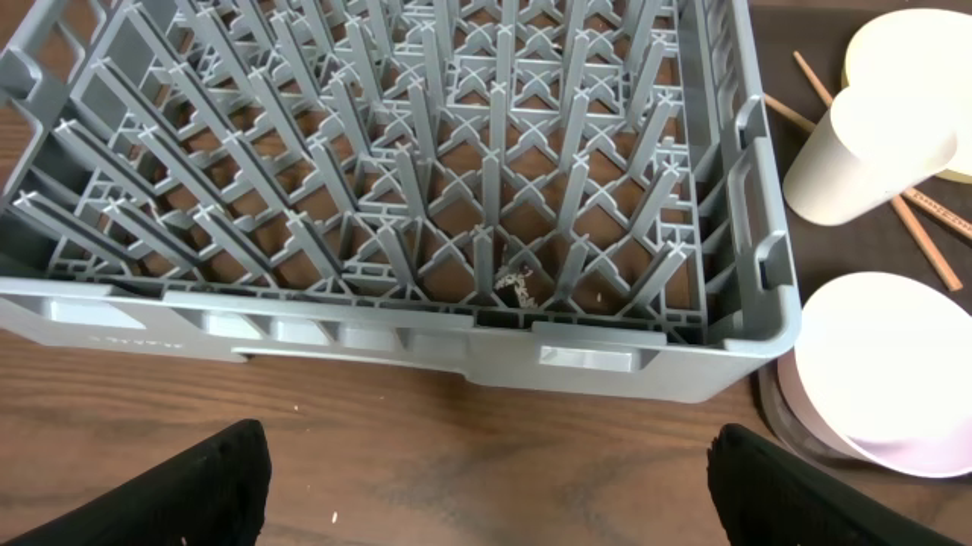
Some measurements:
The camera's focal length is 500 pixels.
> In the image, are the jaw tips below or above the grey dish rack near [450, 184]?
below
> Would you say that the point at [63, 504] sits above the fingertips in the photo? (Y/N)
N
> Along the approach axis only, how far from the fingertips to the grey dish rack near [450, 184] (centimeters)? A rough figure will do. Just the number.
28
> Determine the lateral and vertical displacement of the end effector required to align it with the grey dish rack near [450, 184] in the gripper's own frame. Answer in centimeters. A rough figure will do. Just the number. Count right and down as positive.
[-3, 3]
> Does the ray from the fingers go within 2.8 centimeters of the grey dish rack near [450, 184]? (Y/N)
N
